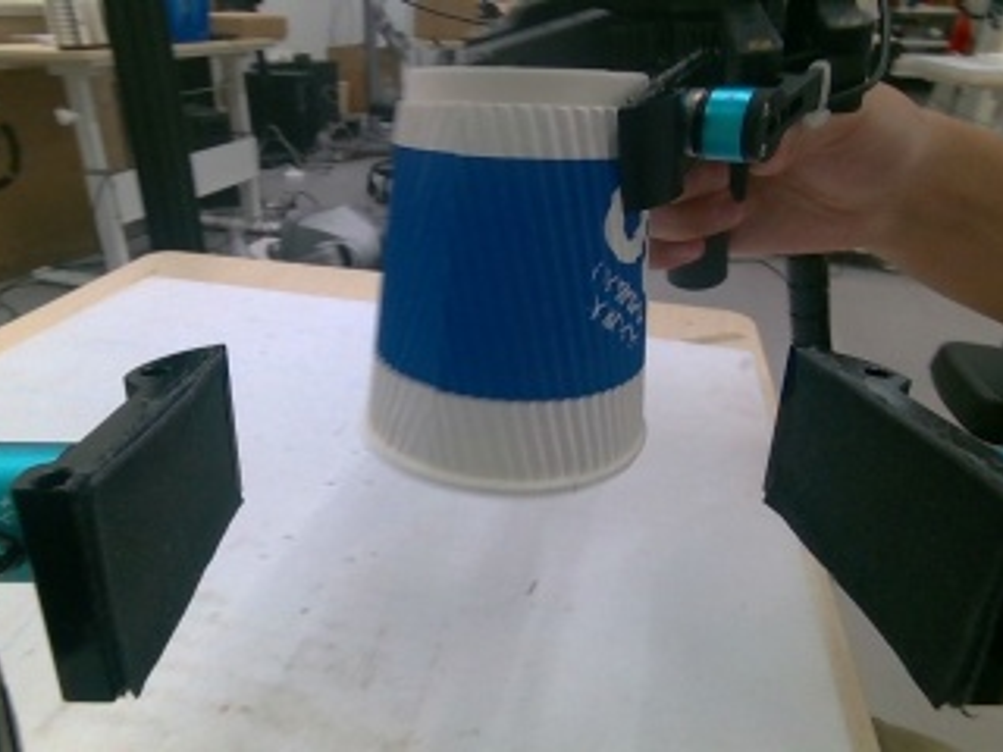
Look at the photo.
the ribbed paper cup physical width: 58 millimeters.
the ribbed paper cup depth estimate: 148 millimeters.
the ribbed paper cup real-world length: 88 millimeters.
